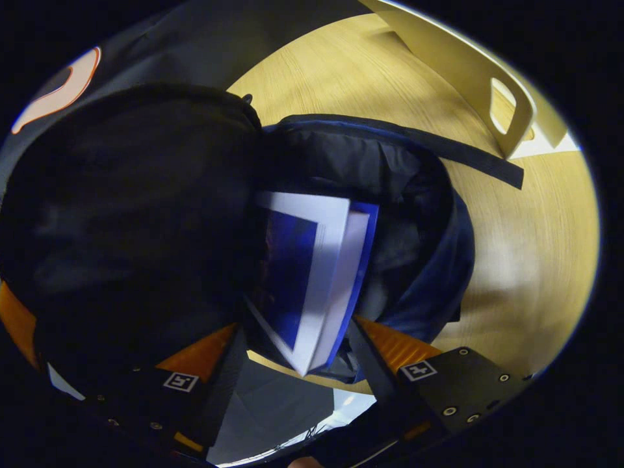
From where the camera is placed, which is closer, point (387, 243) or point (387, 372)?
point (387, 372)

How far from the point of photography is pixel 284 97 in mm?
293

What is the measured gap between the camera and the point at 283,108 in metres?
0.296

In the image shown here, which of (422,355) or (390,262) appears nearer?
(422,355)

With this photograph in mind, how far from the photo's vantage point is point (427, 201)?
17.4 centimetres

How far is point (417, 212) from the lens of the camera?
0.182 metres

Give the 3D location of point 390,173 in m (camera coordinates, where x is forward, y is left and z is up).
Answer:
(0.184, -0.077, 0.065)

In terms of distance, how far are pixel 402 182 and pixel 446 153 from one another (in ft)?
0.226

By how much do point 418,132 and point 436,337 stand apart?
24.5 centimetres

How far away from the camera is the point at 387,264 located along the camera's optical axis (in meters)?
0.197

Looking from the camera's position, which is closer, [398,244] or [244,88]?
[398,244]

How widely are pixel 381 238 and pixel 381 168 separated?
7.8 cm

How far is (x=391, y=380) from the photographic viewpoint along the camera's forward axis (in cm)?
6.3

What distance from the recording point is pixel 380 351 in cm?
9.0

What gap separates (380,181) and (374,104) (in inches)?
4.83

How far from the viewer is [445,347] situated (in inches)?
6.85

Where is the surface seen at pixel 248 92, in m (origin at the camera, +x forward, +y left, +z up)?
(0.357, 0.131, 0.372)

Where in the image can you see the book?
(311, 272)
